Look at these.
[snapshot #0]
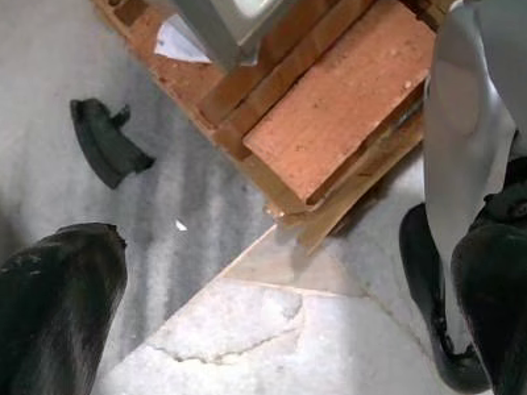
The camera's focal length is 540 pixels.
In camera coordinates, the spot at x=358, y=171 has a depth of 0.538 m.
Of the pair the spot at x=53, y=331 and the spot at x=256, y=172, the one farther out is the spot at x=256, y=172.
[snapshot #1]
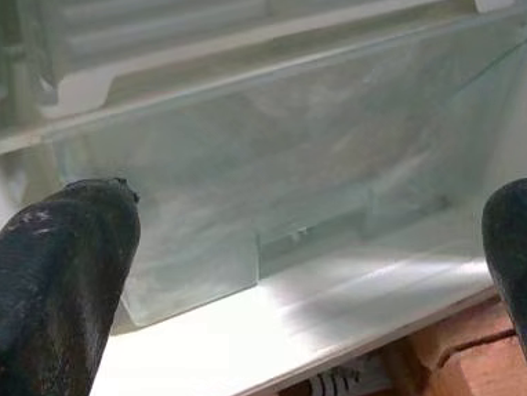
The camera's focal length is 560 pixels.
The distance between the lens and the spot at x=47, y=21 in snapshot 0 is 0.720 m.
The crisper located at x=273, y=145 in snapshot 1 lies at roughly 0.393 m from the camera.
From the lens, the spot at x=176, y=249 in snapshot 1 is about 0.428 m away.
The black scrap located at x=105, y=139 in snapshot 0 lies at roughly 0.676 m from the camera.
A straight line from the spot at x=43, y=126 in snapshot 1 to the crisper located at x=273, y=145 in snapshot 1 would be 0.156 m long.
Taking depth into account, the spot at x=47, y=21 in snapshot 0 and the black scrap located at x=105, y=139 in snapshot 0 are 0.191 m apart.
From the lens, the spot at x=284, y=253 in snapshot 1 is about 0.499 m away.
